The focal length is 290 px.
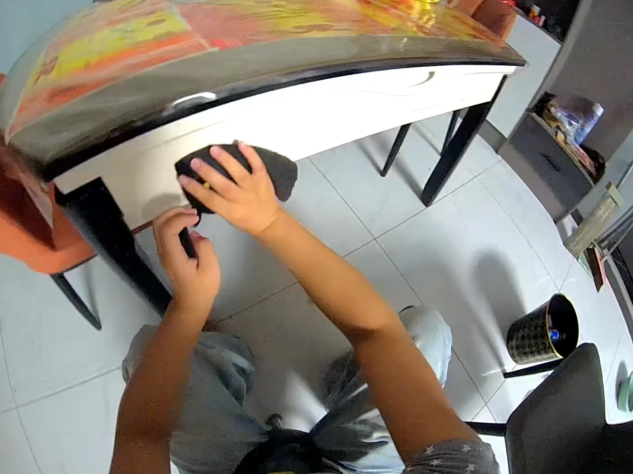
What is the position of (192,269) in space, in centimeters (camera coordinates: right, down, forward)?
(-13.1, 3.5, 28.7)

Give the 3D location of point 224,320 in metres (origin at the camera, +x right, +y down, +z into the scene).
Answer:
(-0.284, 0.265, 0.851)

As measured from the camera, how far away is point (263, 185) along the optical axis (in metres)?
0.355

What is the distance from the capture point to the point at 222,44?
10.06 inches

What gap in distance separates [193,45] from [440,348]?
1.885ft

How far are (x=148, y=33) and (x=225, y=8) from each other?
139 millimetres

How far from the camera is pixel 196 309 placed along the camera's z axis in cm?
30.9

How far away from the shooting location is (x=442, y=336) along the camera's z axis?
1.502ft

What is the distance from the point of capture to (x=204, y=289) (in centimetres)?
30.3

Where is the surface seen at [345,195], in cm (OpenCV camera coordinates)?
(12.1, -16.9, 118.5)

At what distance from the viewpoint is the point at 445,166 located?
1.031m

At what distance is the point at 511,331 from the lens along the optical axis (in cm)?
98.3

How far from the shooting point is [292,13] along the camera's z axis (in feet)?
1.128

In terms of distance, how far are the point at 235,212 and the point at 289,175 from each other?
3.54 inches

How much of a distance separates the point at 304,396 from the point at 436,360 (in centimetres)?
46.0

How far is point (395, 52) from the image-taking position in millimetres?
308

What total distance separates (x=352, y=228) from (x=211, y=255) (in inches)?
32.65
